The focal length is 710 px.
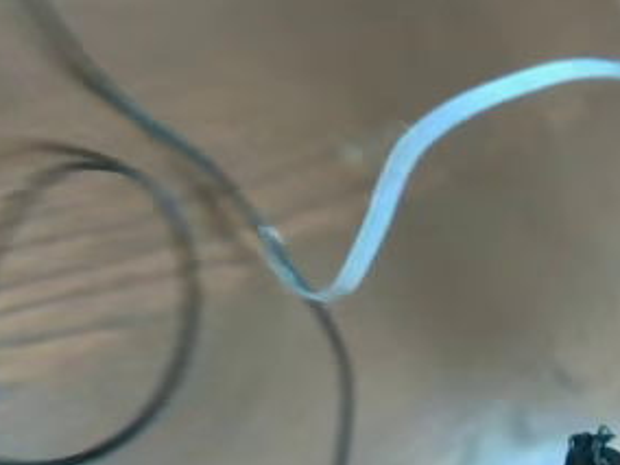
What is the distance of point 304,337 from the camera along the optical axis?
17.39 inches

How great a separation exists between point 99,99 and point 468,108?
1.133ft

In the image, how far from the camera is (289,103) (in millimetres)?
481

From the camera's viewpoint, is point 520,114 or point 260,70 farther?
point 520,114

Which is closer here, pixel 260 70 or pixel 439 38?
pixel 260 70

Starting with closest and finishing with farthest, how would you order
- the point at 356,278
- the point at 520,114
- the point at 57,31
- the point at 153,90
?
the point at 57,31 < the point at 153,90 < the point at 356,278 < the point at 520,114

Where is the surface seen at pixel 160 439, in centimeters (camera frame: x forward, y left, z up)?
(36.1, 7.8, -10.8)

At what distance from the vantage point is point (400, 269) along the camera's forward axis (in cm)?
51.5

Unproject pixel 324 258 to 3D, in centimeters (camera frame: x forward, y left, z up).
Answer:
(46.7, -0.8, -1.7)

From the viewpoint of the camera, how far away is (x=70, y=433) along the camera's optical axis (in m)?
0.33

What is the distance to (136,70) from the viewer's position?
0.40 metres

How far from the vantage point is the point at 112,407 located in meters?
0.35

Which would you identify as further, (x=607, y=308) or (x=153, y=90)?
(x=607, y=308)

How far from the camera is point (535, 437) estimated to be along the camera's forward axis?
573 millimetres

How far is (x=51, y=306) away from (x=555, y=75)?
22.66 inches

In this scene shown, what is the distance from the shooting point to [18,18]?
362 mm

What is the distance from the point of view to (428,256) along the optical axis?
0.54 m

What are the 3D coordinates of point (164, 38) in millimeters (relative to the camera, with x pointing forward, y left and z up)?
(424, 89, 118)

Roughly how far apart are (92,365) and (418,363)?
9.56 inches

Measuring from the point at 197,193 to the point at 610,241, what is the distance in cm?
47.2

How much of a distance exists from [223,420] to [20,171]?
172mm

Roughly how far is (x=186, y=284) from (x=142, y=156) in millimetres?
77

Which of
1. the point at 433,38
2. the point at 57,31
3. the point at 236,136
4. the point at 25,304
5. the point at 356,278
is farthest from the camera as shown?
the point at 433,38
